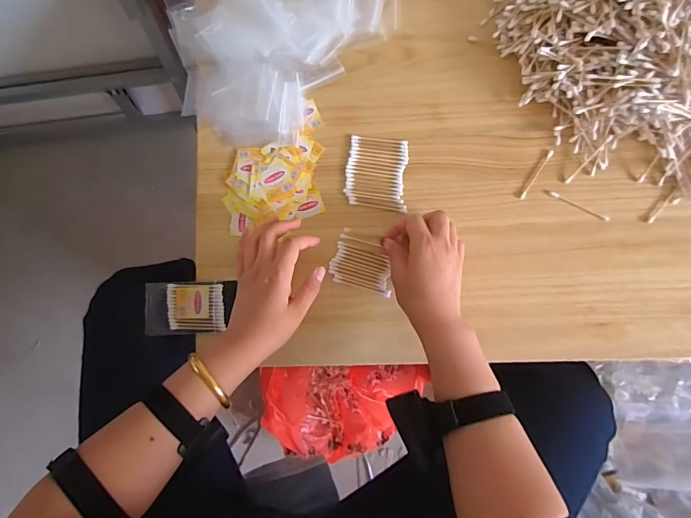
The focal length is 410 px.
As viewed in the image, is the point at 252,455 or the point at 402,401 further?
the point at 252,455

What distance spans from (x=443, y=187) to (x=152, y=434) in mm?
411

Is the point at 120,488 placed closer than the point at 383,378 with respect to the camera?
Yes

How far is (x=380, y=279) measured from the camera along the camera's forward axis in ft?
1.67

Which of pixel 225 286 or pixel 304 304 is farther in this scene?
pixel 225 286

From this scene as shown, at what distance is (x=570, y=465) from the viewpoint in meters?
0.50

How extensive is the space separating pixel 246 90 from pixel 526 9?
0.35m

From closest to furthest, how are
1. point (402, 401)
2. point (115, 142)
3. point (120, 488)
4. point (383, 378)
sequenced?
point (120, 488), point (402, 401), point (383, 378), point (115, 142)

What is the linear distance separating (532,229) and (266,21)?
0.43 meters

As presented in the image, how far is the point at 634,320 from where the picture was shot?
0.52 metres

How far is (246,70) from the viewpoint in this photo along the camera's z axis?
20.16 inches

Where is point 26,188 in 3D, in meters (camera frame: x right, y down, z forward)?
(-0.859, -0.190, 0.995)

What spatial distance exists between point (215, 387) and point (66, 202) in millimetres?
959

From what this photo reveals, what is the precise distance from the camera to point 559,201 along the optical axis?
0.52 m

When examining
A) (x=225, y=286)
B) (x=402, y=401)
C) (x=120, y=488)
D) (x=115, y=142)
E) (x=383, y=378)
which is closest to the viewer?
(x=120, y=488)

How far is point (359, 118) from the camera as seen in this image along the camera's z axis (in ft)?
1.73

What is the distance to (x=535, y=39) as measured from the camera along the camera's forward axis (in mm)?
500

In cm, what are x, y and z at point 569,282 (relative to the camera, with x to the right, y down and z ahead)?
(25.9, 2.6, 51.4)

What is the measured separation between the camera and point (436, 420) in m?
0.40

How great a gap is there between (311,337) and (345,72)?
1.142 ft

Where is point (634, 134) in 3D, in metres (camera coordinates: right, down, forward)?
(0.340, -0.150, 0.517)

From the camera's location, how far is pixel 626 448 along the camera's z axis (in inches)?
37.20

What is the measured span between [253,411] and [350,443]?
0.25 metres
